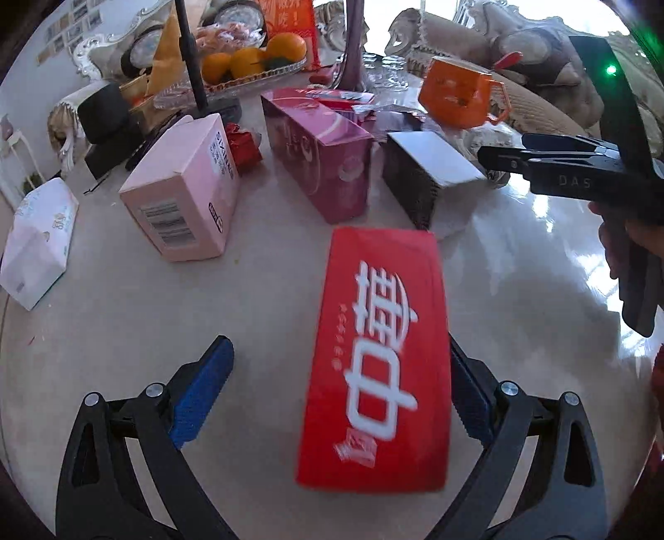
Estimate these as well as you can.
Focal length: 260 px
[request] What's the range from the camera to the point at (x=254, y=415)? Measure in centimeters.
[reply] Roughly 10 cm
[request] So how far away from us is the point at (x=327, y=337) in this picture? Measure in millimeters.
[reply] Roughly 80 mm
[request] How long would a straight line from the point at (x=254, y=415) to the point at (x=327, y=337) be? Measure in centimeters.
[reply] Roughly 6 cm
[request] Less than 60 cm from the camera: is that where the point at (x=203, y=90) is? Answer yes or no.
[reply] Yes
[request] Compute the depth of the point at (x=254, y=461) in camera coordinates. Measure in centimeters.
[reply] Roughly 9 cm
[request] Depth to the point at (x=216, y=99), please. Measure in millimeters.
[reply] Roughly 283 mm
